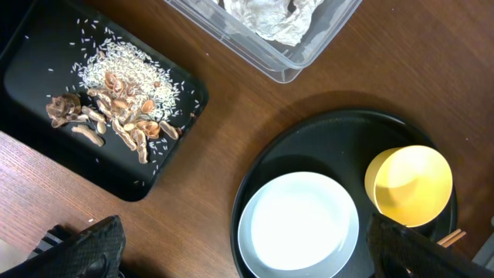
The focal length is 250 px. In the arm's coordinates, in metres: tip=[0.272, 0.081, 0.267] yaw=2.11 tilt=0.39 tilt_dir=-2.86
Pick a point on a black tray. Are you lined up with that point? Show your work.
Black tray: pixel (38, 53)
Where the gripper would land: (227, 146)
Gap right in the image ≈ -0.250 m
Gap up in the image ≈ 0.126 m
Image right, in the arm's axes = (cos(yaw), sin(yaw)) = (cos(2.11), sin(2.11)) = (-0.513, 0.858)
Image up, in the arm's axes = (-sin(yaw), cos(yaw)) = (-0.858, -0.513)
Move = gap right × image right + gap up × image up = -0.250 × (-0.513, 0.858) + 0.126 × (-0.858, -0.513) = (0.020, -0.279) m
Goal = tip + move = (0.272, 0.081) + (0.020, -0.279) = (0.292, -0.198) m
Length of the move = √(0.020² + (-0.279)²) = 0.280 m
Lined up (within 0.02 m)? 0.280 ≥ 0.02, so no
